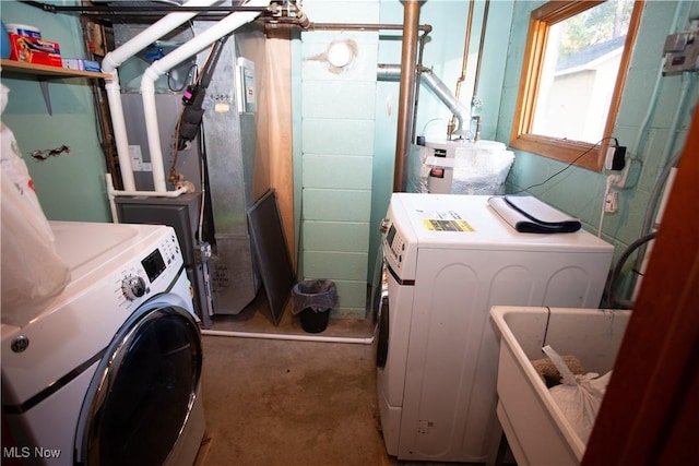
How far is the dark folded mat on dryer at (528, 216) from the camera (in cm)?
128.9
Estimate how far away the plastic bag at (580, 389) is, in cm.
77.7
